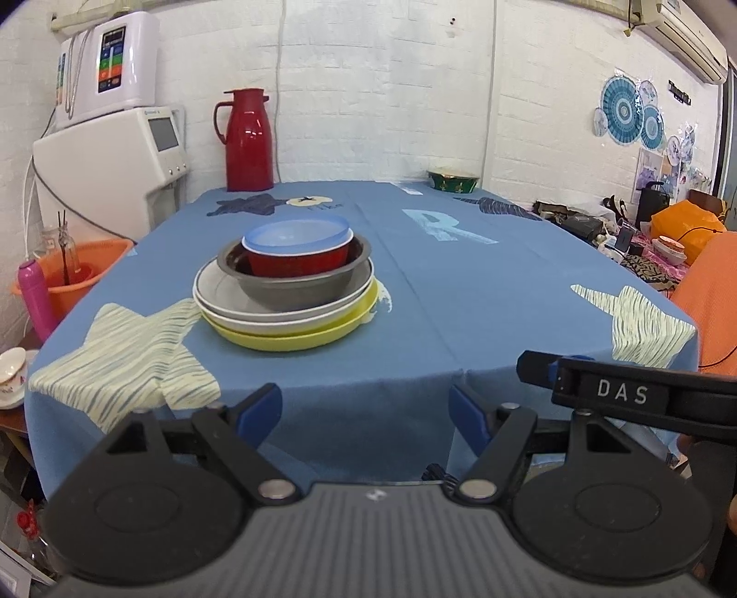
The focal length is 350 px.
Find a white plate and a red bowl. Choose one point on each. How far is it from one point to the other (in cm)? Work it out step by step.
White plate: pixel (219, 291), depth ≈ 30.6 cm
Red bowl: pixel (272, 267), depth ≈ 27.8 cm
Offset across the image ≈ 6.7 cm
Depth offset = 30.6 − 27.8 = 2.8 cm
Straight-line distance = √(offset across the image² + depth offset²) = √(6.7² + 2.8²) = 7.3 cm
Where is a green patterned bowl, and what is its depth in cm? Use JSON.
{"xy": [454, 181], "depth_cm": 90.6}
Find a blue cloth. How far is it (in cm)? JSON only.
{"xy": [477, 281], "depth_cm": 41.2}
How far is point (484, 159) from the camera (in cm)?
104.0
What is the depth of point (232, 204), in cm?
70.2
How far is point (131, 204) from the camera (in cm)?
66.7
